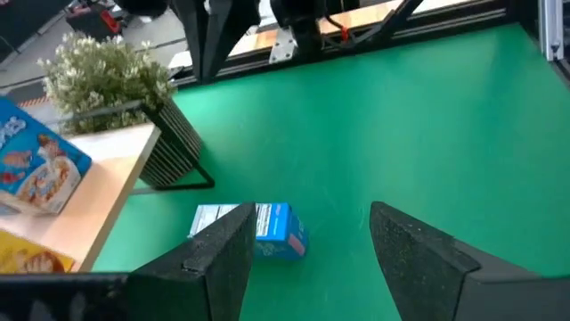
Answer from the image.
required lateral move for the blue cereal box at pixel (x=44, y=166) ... Left
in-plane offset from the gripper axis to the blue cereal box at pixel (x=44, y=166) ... Left 25.8cm / down 4.7cm
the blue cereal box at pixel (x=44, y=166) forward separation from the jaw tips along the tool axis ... 17.4cm
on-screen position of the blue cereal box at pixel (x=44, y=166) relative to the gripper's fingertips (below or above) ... Above
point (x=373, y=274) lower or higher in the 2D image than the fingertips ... Lower
